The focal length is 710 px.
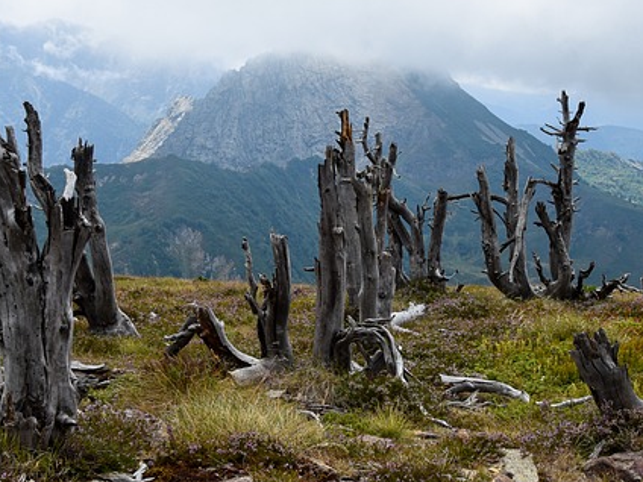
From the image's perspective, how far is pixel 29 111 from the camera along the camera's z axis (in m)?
18.3

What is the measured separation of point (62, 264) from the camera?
7.38 m

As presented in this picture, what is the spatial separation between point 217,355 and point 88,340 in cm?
430

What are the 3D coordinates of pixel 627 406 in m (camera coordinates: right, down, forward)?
(4.30, 2.34, 9.79)

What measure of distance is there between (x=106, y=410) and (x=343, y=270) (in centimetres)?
570

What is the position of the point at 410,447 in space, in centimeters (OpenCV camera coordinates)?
(110, 258, 873)

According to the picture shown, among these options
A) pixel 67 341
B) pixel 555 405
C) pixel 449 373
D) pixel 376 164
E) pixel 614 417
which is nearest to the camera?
pixel 67 341

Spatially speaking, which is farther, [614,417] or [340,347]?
[340,347]

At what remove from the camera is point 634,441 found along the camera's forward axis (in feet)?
30.0

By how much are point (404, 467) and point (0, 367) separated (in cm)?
542

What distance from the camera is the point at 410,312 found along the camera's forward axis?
2217 centimetres

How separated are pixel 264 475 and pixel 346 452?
1.49 meters

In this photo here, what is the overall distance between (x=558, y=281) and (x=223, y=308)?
40.5ft

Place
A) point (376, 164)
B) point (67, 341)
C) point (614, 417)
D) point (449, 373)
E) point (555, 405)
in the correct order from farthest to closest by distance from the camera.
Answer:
point (376, 164), point (449, 373), point (555, 405), point (614, 417), point (67, 341)

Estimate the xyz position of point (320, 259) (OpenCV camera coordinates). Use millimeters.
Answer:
(-9, 370, 13749)

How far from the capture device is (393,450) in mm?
8547

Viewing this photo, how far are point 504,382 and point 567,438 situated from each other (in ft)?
15.8

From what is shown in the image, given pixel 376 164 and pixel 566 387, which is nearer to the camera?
pixel 566 387

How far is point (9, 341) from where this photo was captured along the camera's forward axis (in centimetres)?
729

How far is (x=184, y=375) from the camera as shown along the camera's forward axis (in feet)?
36.6

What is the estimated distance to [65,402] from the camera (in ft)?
24.6

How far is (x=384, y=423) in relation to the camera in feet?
32.0
